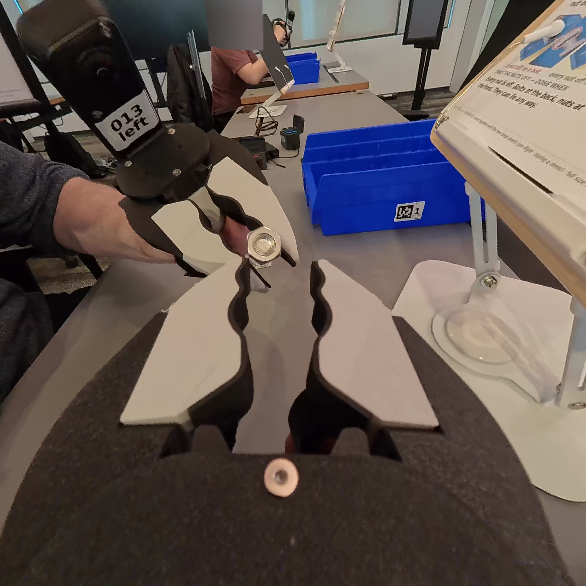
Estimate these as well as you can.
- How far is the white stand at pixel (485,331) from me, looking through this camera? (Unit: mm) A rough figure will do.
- 283 millimetres
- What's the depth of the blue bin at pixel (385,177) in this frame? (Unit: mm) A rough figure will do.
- 375 millimetres
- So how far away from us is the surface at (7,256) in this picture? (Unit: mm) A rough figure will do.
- 426 millimetres
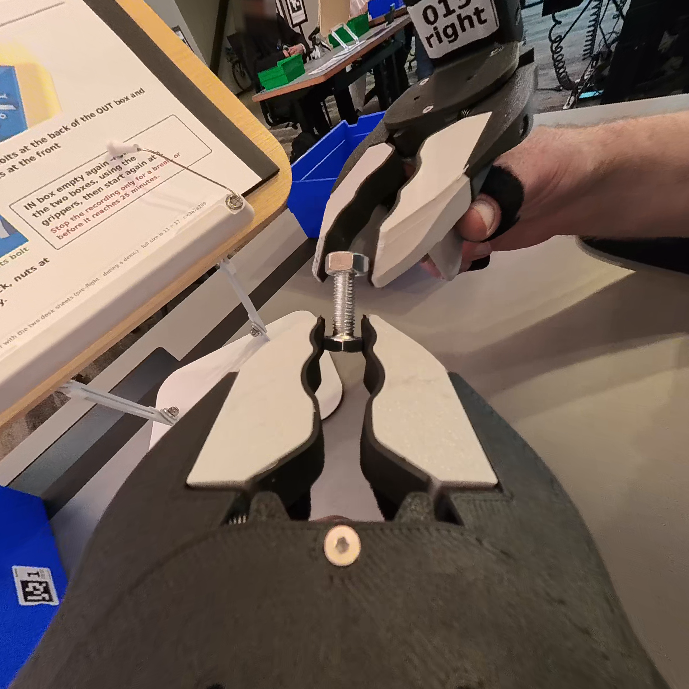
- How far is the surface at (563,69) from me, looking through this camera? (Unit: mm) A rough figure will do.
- 2119 millimetres
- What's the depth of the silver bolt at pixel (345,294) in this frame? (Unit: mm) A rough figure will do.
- 119 millimetres
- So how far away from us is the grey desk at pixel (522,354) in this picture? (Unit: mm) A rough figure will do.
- 254 millimetres
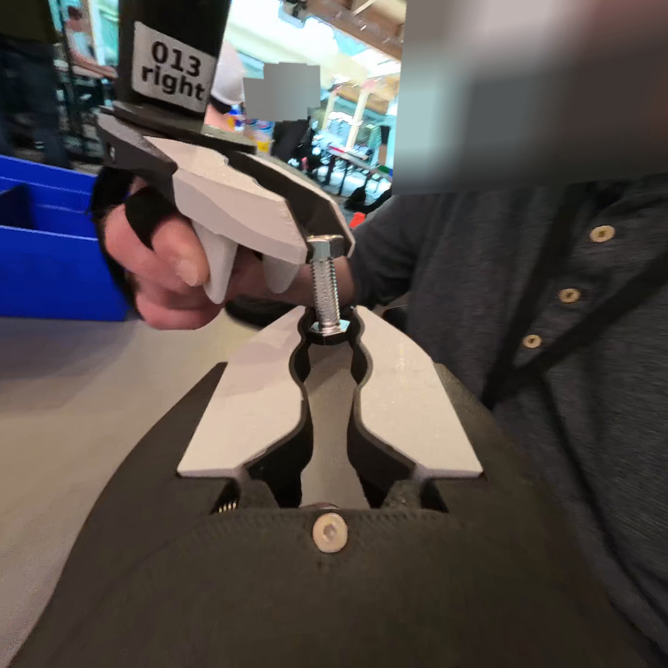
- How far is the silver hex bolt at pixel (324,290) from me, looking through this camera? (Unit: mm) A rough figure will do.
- 110 millimetres
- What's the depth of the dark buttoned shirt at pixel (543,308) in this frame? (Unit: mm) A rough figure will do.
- 236 millimetres
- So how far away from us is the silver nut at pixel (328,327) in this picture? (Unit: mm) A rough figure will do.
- 116 millimetres
